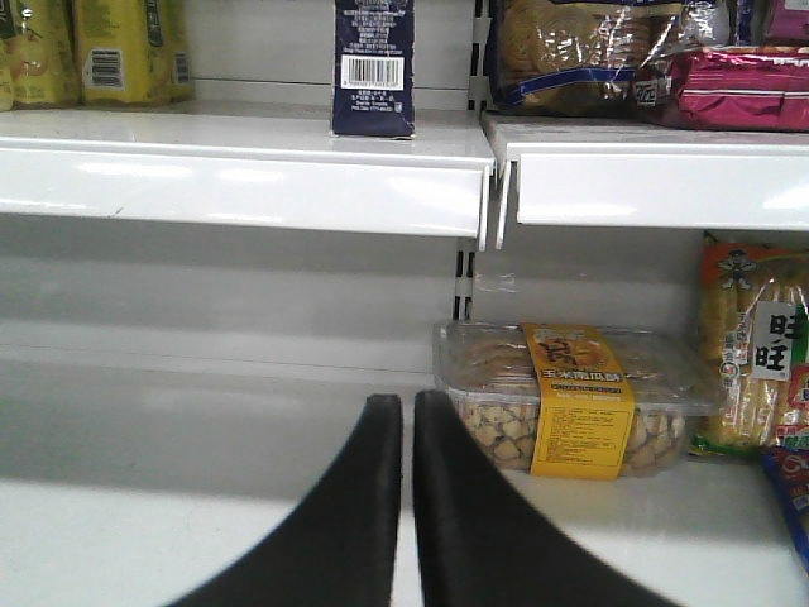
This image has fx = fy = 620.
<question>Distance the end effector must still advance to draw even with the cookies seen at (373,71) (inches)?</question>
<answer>About 8.8 inches.</answer>
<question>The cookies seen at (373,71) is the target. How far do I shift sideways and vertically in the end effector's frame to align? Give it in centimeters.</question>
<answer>Left by 1.3 centimeters, then up by 5.6 centimeters.</answer>
